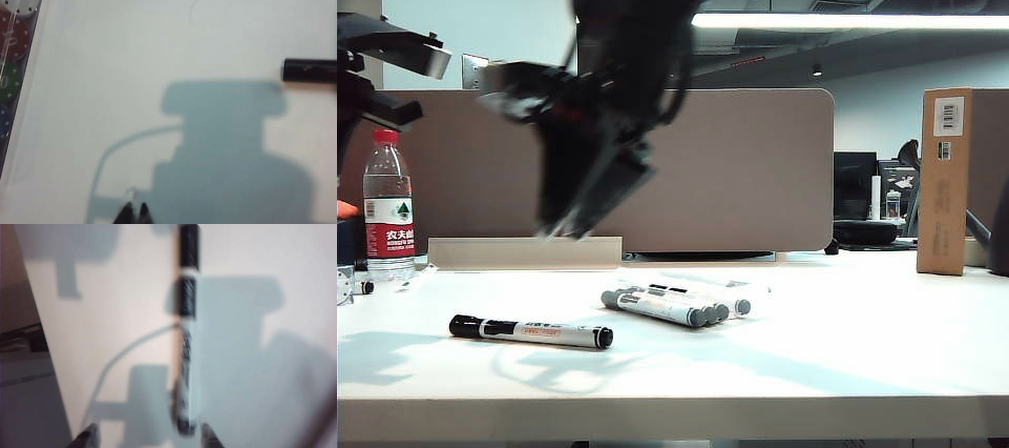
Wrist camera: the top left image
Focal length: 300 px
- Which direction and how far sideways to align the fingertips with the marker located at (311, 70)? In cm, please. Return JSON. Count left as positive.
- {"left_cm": -9.7}
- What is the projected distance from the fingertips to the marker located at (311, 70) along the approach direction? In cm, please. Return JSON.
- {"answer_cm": 10.2}
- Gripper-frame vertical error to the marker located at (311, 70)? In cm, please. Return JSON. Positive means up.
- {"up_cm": 0.6}
